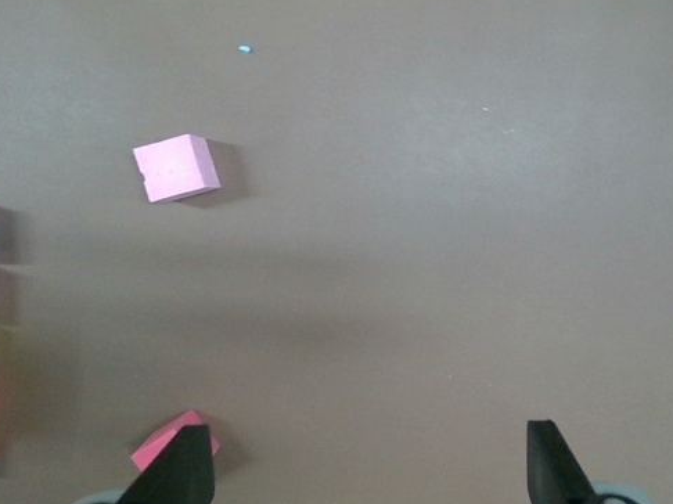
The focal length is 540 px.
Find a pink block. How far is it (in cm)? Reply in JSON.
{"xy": [176, 168], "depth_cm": 57.0}
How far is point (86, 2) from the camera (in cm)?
60.7
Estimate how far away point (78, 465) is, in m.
0.658
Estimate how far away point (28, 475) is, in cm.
65.7
